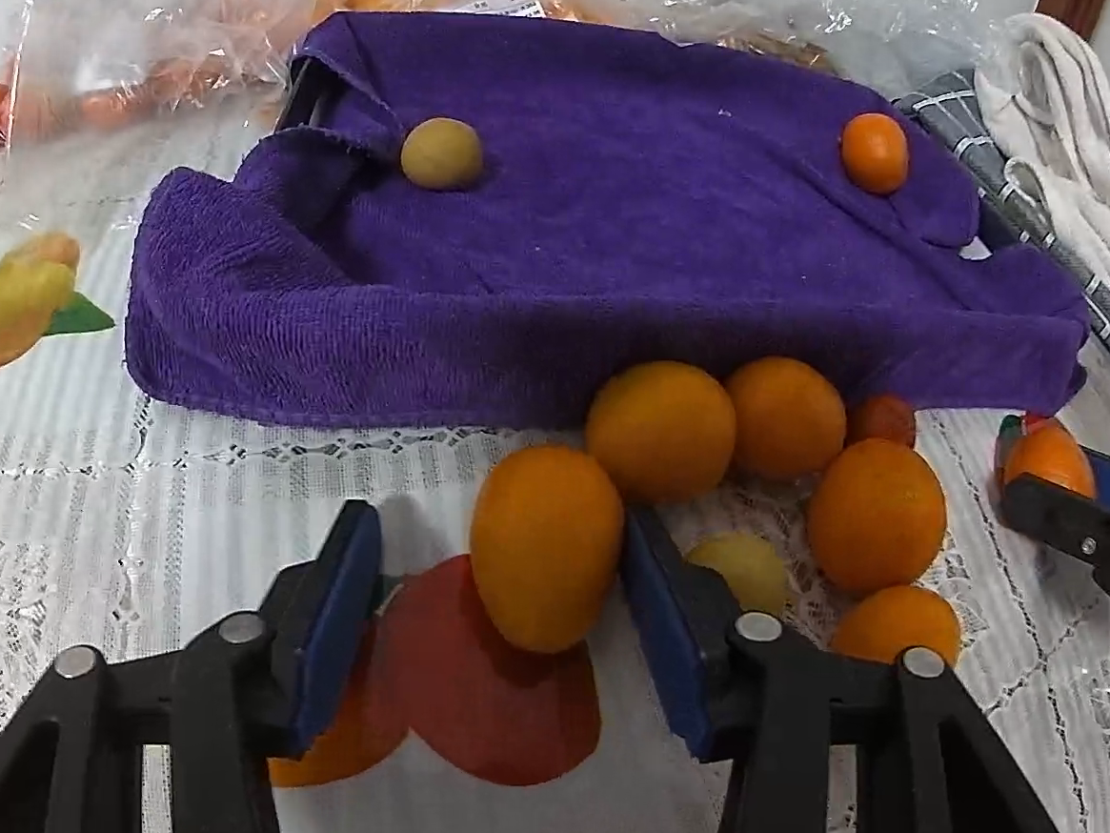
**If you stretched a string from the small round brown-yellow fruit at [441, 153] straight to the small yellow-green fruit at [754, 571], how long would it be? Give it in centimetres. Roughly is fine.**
About 16 centimetres.

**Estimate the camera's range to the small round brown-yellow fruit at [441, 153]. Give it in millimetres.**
187 millimetres, roughly.

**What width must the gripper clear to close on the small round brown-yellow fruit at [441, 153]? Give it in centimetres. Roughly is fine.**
roughly 3 centimetres

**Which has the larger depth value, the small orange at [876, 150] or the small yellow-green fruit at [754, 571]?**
That's the small orange.

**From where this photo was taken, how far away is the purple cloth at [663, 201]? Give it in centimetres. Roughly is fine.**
Estimated at 21 centimetres.

